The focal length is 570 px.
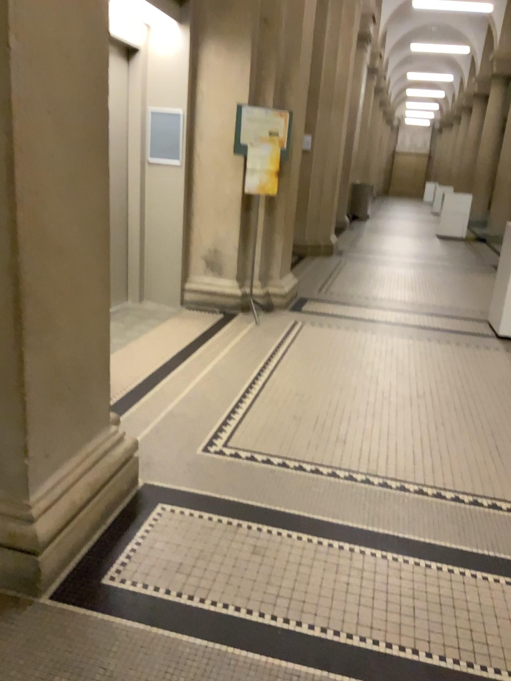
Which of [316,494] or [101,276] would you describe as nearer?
[101,276]

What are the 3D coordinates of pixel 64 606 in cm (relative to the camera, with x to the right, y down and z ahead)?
(-60, 84, 178)

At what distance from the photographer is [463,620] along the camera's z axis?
185cm

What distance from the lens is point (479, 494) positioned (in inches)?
101

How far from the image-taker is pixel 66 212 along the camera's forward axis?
1816 millimetres

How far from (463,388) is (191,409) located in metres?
1.87

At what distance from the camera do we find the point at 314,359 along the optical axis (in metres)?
4.20

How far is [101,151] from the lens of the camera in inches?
77.4

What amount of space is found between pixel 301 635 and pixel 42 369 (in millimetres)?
1155

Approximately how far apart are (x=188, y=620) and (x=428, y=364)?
118 inches

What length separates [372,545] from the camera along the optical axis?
219 cm

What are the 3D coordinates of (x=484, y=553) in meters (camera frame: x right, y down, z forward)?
(0.87, 0.82, 2.18)

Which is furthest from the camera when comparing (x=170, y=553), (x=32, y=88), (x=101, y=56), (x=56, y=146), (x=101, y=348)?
(x=101, y=348)

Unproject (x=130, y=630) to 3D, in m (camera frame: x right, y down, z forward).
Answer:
(-0.38, 0.88, 1.71)

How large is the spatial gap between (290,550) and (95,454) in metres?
0.82

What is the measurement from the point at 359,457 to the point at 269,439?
0.47 m

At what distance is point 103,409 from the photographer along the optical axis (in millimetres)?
2301

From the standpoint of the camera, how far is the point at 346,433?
3.09 m

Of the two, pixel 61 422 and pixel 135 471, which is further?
pixel 135 471

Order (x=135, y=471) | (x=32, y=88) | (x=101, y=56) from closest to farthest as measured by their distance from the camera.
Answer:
(x=32, y=88) < (x=101, y=56) < (x=135, y=471)

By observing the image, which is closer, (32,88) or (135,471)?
(32,88)

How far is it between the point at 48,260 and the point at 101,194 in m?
0.38

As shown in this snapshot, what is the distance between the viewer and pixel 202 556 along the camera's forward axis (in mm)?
2057
